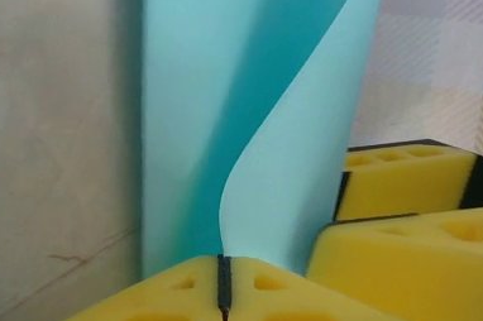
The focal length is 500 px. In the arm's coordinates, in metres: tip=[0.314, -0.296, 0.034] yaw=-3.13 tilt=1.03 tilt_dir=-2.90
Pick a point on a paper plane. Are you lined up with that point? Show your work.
Paper plane: at (242, 46)
Spot straight below the gripper: (182, 269)
Offset right in the image ≈ 0.020 m
Offset up in the image ≈ 0.042 m
Image right, in the arm's axes = (cos(yaw), sin(yaw)) = (cos(-3.13), sin(-3.13)) = (-1.000, -0.012)
Image up, in the arm's axes = (-sin(yaw), cos(yaw)) = (0.012, -1.000)
Move = offset right × image right + offset up × image up = 0.020 × (-1.000, -0.012) + 0.042 × (0.012, -1.000) = (-0.019, -0.042) m
Target = tip + move = (0.314, -0.296) + (-0.019, -0.042) = (0.295, -0.338) m
Length of the move = √((-0.019)² + (-0.042)²) = 0.046 m
Lined up (within 0.02 m)? 0.046 ≥ 0.02, so no
